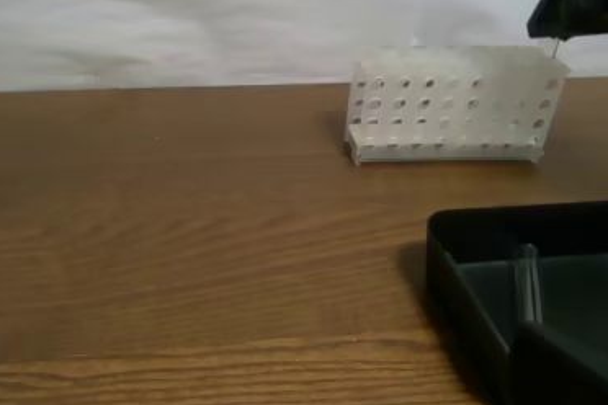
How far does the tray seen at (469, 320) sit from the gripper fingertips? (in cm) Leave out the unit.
23.8

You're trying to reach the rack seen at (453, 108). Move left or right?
right

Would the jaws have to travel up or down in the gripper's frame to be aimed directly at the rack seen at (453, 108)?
down

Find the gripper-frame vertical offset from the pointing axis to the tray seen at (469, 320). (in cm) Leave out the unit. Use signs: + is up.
-13.6

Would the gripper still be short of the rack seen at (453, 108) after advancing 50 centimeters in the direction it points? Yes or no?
no

